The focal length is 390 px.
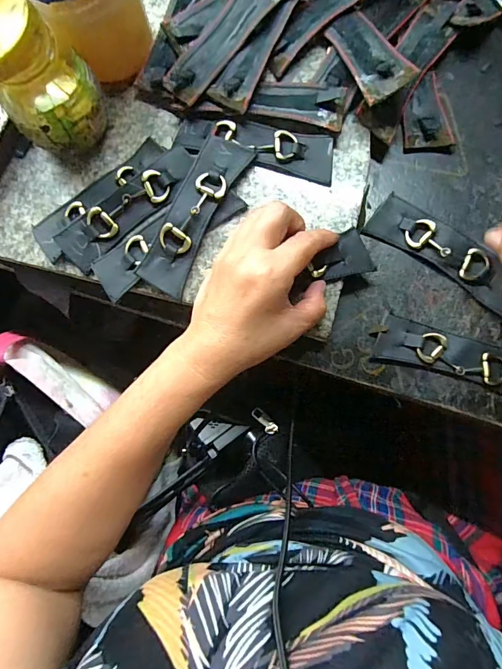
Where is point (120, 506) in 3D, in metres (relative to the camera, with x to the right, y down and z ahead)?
(-0.095, 0.126, 0.289)

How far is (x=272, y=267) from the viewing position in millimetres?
257

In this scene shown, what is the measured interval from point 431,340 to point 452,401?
51 millimetres

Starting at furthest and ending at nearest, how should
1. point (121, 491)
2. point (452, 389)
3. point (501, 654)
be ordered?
point (452, 389) → point (121, 491) → point (501, 654)

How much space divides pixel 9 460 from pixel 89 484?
15.5 centimetres

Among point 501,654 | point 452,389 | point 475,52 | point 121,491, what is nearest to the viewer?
point 501,654

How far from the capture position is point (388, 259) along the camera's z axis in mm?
329

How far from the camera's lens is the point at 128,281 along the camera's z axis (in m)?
0.320

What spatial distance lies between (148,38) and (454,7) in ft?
0.872

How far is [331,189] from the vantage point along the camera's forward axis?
322 millimetres

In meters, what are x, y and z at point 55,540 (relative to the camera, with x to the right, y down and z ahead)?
(-0.132, 0.139, 0.267)

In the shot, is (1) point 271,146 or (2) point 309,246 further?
(1) point 271,146

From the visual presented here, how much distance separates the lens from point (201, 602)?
0.246m

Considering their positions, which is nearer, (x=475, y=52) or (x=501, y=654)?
(x=501, y=654)

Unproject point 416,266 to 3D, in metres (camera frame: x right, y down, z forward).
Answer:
(0.139, -0.057, 0.328)

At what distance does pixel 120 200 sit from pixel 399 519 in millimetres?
398

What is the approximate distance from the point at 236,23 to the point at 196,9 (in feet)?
0.134

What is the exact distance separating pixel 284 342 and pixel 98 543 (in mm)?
199

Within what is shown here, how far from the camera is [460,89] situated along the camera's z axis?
1.117 ft

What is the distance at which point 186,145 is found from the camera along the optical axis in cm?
32.4

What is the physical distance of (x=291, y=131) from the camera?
321 millimetres

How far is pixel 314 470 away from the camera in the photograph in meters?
0.443
